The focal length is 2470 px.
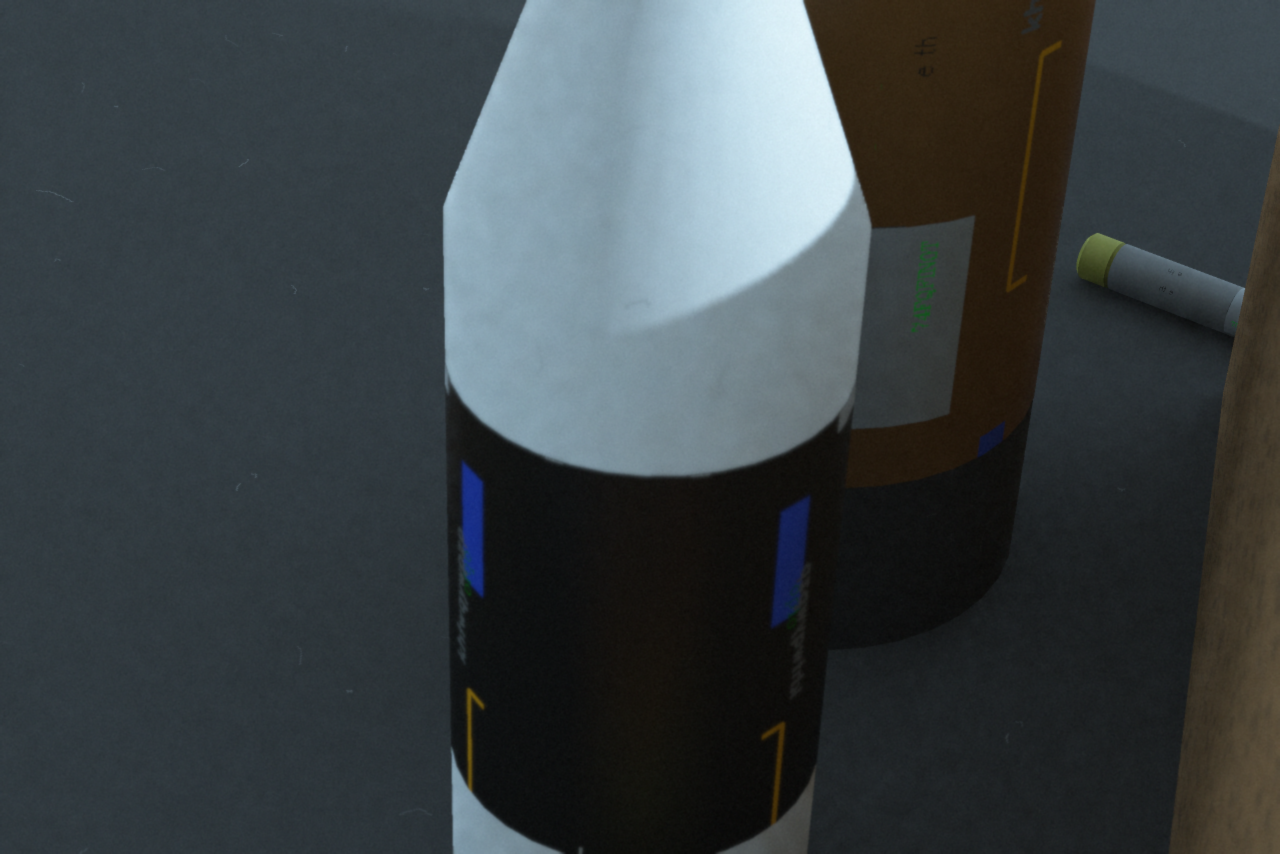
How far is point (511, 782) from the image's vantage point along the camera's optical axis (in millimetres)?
379

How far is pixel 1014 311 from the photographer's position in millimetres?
453

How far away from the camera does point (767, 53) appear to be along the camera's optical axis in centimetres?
31.7

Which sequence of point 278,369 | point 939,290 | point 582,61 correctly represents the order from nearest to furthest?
point 582,61, point 939,290, point 278,369

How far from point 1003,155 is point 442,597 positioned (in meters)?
0.146

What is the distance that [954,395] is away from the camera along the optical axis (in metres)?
0.453

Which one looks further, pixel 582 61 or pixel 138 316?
pixel 138 316

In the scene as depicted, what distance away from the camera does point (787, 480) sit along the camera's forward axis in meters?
0.344

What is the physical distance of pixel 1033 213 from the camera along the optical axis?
442mm

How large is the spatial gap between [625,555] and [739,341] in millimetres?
38

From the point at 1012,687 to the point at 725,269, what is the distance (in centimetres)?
18.0

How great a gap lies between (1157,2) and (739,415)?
427mm

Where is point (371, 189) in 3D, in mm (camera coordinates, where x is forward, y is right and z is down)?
(618, -67, -59)

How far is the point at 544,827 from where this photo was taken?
38.0cm

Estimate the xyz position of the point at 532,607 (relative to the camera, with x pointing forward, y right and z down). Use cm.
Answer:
(35.5, -1.5, 2.6)

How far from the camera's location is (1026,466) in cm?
53.3

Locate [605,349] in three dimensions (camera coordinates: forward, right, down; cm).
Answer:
(32.4, -0.5, -1.0)

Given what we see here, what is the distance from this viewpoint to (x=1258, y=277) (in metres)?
0.491

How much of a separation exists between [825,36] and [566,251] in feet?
0.331

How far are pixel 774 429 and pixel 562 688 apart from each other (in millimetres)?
54

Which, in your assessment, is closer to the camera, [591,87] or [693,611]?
[591,87]

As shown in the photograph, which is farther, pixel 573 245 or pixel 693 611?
pixel 693 611

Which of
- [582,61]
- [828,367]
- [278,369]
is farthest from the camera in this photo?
[278,369]
